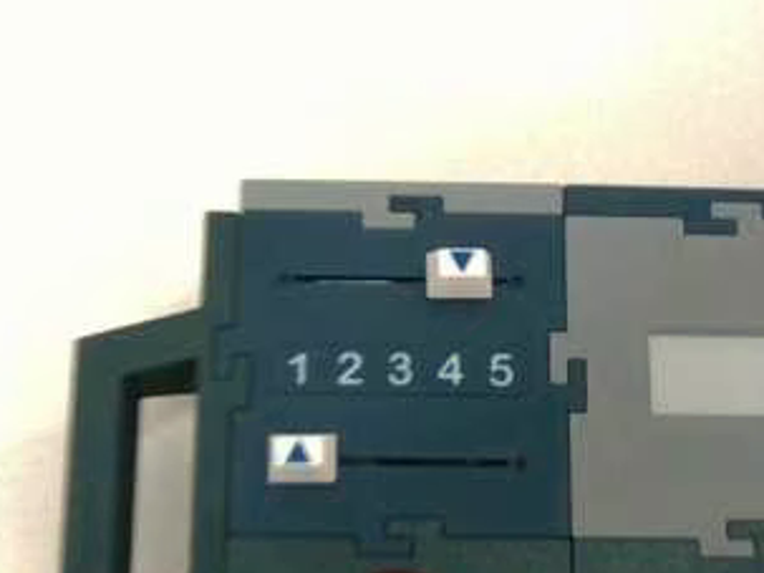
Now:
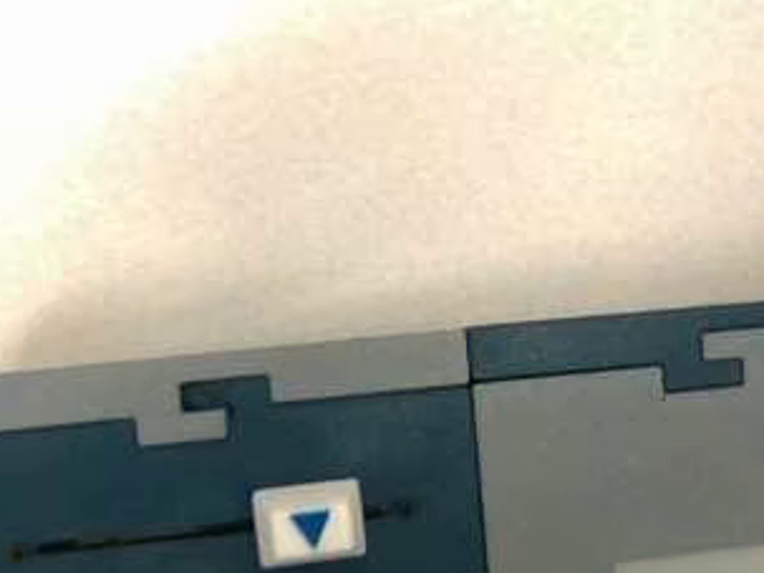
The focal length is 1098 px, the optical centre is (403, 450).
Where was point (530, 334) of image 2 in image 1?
[602, 192]
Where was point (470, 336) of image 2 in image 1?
[565, 189]
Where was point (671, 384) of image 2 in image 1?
[689, 229]
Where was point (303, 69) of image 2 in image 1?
[469, 108]
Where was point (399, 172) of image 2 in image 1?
[526, 174]
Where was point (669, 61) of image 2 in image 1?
[712, 122]
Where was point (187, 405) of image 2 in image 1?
[393, 208]
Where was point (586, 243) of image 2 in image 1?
hidden
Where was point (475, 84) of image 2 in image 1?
[580, 126]
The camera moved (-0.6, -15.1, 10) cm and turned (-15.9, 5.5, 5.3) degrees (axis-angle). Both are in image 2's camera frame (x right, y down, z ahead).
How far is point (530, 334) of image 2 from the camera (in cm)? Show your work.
Same point in image 1: (602, 192)
Lens distortion: small
Without the rotation = (602, 192) rotated by (15.9, -5.5, -5.3) degrees = (469, -171)
Shift in y = -171 - 334 = -505 px
Pixels from centre = -171 - 450 = -621 px
Depth = (focal length * move down - pixels from centre * move ahead) / shift = (1098 * (-15.1) - (-621) * 10) / (-505) = (-16579.8 - (-6210)) / (-505) = -10369.8 / (-505) = 20.5 cm
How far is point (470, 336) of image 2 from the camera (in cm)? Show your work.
Same point in image 1: (565, 189)
Lens distortion: small
Without the rotation = (565, 189) rotated by (15.9, -5.5, -5.3) degrees = (428, -172)
Shift in y = -172 - 336 = -508 px
Pixels from centre = -172 - 450 = -622 px
Depth = (focal length * move down - pixels from centre * move ahead) / shift = (1098 * (-15.1) - (-622) * 10) / (-508) = (-16579.8 - (-6220)) / (-508) = -10359.8 / (-508) = 20.4 cm
